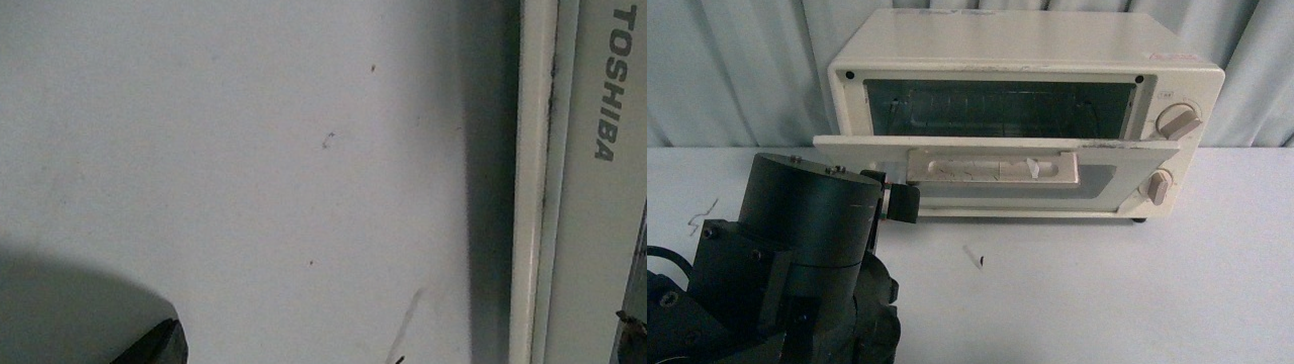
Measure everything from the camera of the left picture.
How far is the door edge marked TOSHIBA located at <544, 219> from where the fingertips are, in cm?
It measures 8.8 cm.

